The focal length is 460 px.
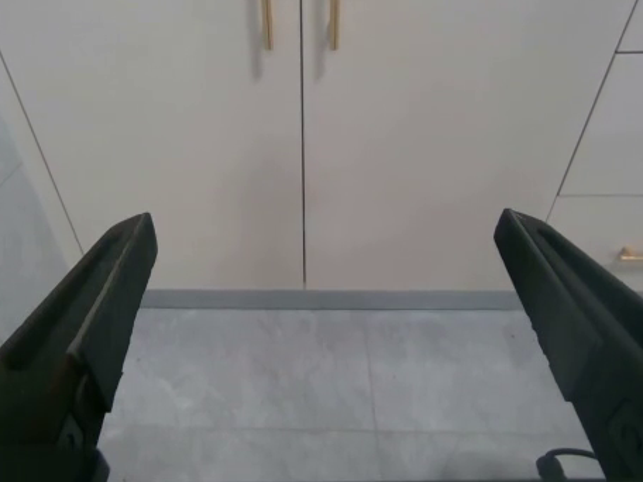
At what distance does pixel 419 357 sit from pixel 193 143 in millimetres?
619

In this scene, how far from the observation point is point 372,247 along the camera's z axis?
87.1 centimetres

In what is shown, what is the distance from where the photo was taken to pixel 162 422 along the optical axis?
32.43 inches

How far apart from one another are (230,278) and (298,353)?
213 mm

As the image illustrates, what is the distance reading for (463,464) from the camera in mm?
798

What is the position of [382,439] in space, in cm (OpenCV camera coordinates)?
(11.1, 35.9, 82.4)

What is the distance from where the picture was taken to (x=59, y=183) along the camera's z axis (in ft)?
2.434

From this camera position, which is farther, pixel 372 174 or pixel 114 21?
pixel 372 174

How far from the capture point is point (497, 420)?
0.863 meters

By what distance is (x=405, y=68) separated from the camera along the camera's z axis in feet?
2.131

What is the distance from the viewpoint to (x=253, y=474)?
763mm

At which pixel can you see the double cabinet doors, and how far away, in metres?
(299, 116), 0.689 metres

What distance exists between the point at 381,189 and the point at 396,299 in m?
0.333

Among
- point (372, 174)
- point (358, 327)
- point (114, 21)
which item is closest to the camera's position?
point (114, 21)

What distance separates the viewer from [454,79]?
0.664m

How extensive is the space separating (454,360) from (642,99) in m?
0.563

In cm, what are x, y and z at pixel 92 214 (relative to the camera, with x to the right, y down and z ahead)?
(-40.8, -4.7, 78.6)

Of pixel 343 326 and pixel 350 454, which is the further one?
pixel 343 326
